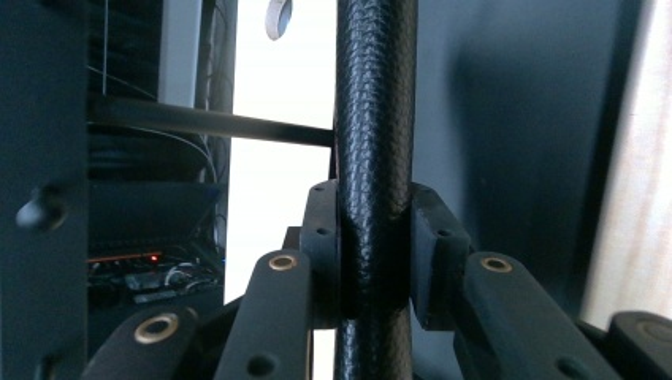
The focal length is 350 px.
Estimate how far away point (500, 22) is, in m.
0.186
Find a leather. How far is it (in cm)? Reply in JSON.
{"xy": [376, 22], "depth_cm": 8.8}
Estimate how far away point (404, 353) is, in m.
0.092
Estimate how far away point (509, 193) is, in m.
0.186
